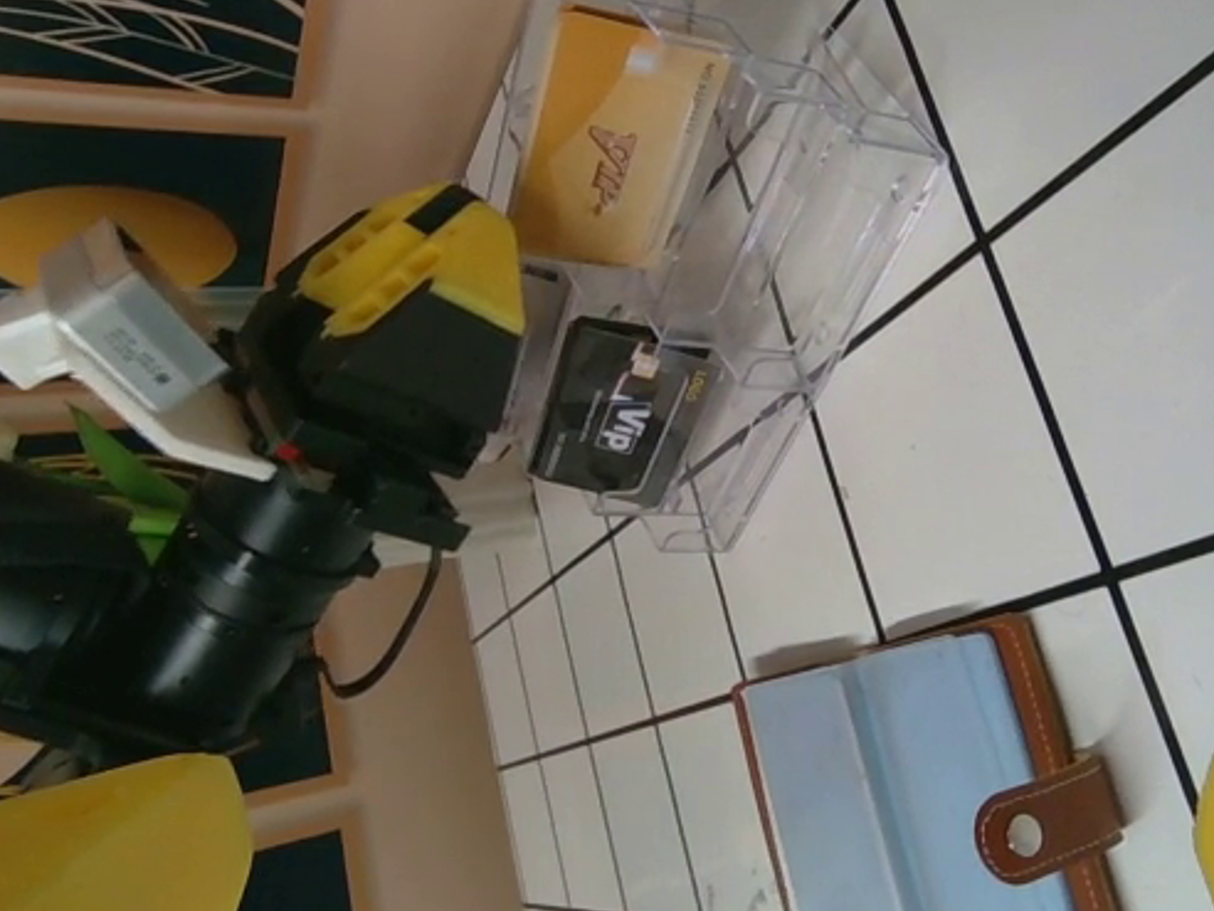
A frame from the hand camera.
The way the card holder seen at (1040, 830) must go, vertically in the frame, to land at the black VIP card seen at (630, 398) is up.
The horizontal direction the tan credit card seen at (630, 97) must move in the image to reach the card holder seen at (1040, 830) is right.
To reach the black VIP card seen at (630, 398), the card holder seen at (1040, 830) would have to move horizontally in the image, toward the left.
Vertical direction of the tan credit card seen at (630, 97) from the black VIP card seen at (630, 398) in the frame: up
